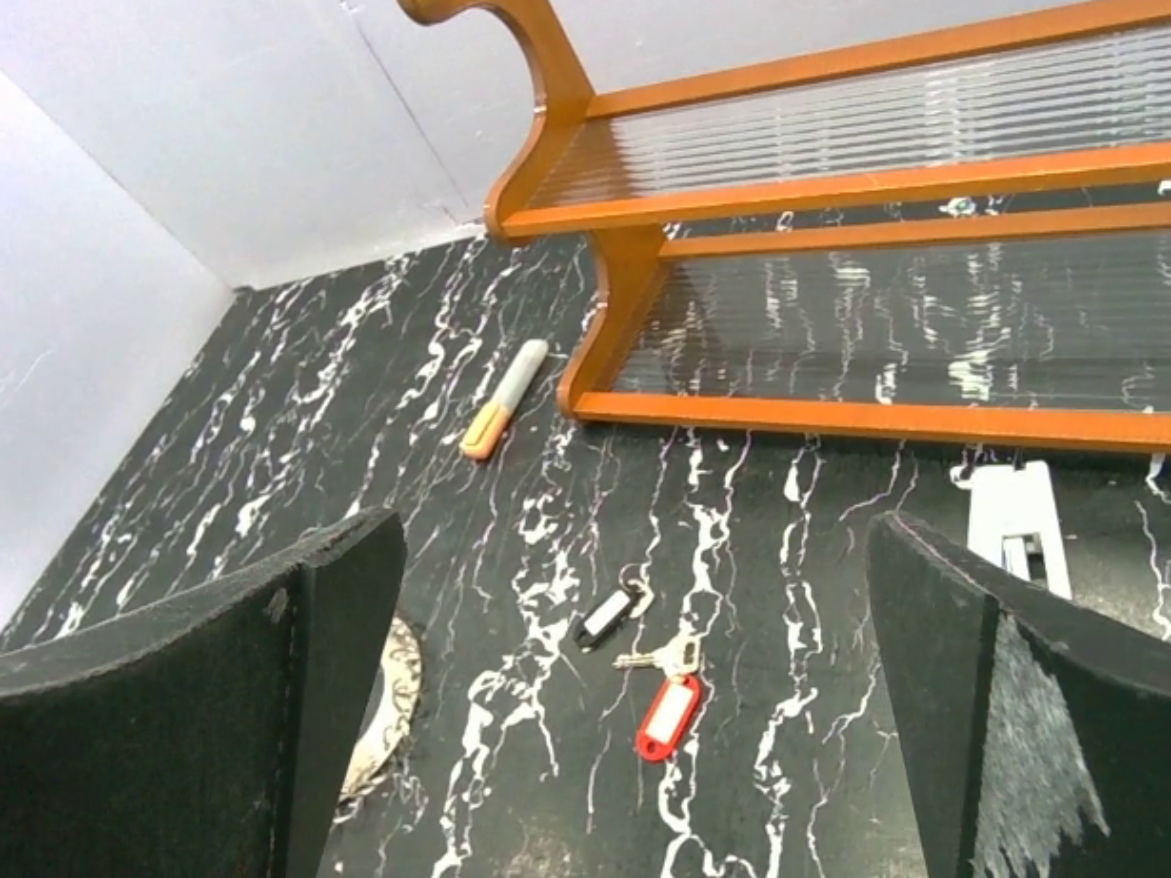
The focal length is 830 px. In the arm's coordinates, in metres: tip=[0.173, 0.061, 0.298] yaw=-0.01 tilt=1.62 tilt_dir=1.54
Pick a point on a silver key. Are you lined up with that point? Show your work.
Silver key: at (674, 658)
Going straight down, the gripper lands: below the image
Gap right in the image ≈ -0.113 m
Gap up in the image ≈ 0.133 m
Image right, in the arm's axes = (cos(yaw), sin(yaw)) = (cos(-0.01), sin(-0.01)) = (1.000, -0.010)
Image up, in the arm's axes = (-sin(yaw), cos(yaw)) = (0.010, 1.000)
Move = gap right × image right + gap up × image up = -0.113 × (1.000, -0.010) + 0.133 × (0.010, 1.000) = (-0.112, 0.134) m
Goal = tip + move = (0.173, 0.061) + (-0.112, 0.134) = (0.061, 0.195) m
Length of the move = √((-0.112)² + 0.134²) = 0.175 m
Lined up (within 0.02 m)? 0.175 ≥ 0.02, so no
